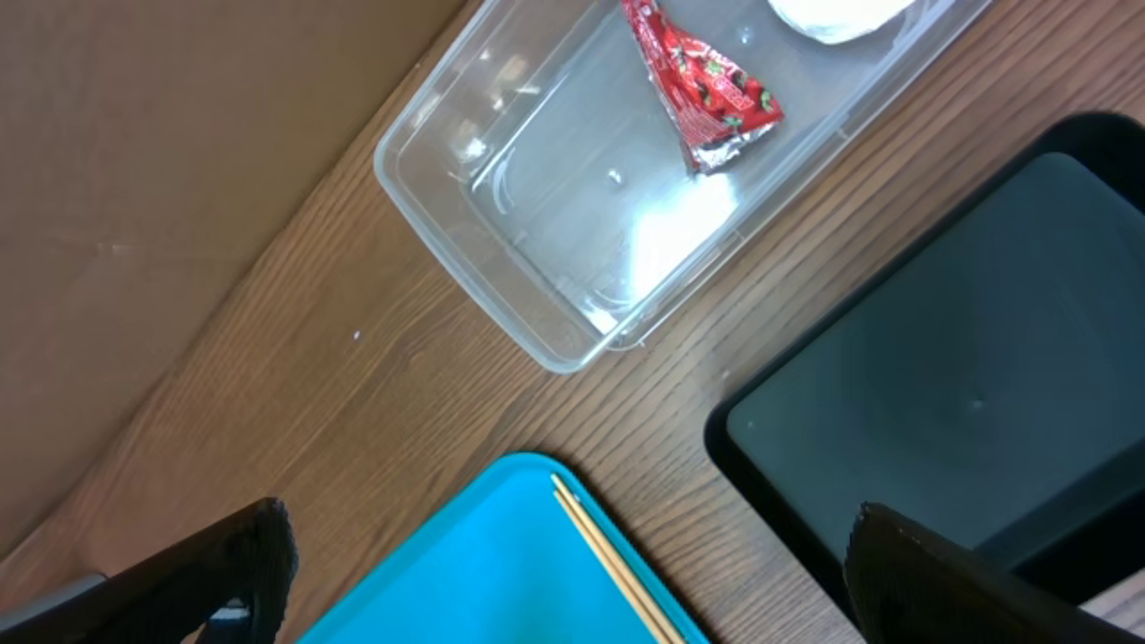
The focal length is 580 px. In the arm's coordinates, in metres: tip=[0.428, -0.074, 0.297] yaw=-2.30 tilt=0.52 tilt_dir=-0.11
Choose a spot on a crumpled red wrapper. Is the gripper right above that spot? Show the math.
Crumpled red wrapper: pixel (703, 88)
Spot straight below the gripper: (716, 364)
Offset right in the image ≈ -0.007 m
Offset up in the image ≈ 0.182 m
Image right, in the arm's axes = (cos(yaw), sin(yaw)) = (cos(-2.30), sin(-2.30)) = (-0.666, -0.746)
Image up, in the arm's axes = (-sin(yaw), cos(yaw)) = (0.746, -0.666)
Move = offset right × image right + offset up × image up = -0.007 × (-0.666, -0.746) + 0.182 × (0.746, -0.666) = (0.140, -0.116) m
Target = tip + move = (0.428, -0.074) + (0.140, -0.116) = (0.568, -0.190) m
Distance to move = √(0.140² + (-0.116)²) = 0.182 m
Lined up (within 0.02 m)? 0.182 ≥ 0.02, so no
